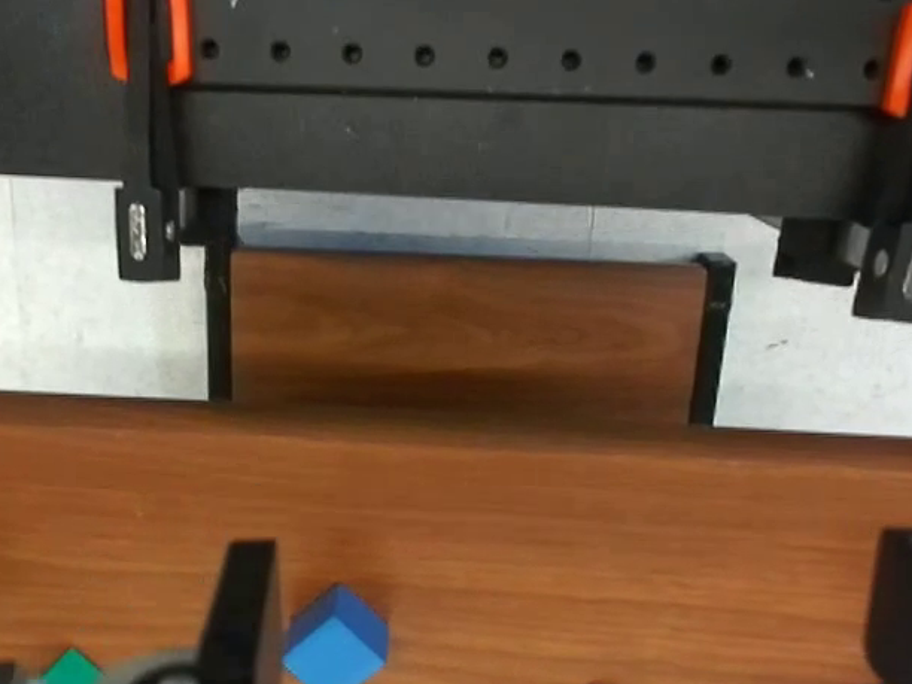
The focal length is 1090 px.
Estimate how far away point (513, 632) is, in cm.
44.4
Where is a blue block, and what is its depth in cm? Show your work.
Location: (339, 629)
Edge pixels: (300, 679), (370, 610)
Span in the image = sqrt((370 - 300)^2 + (679 - 610)^2) = 98 px
Actual span: about 3.8 cm
Depth = focal length * actual span / span in the image = 1090 * 3.8 / 98 = 42.3 cm
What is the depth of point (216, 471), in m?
0.428
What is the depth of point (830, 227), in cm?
42.4
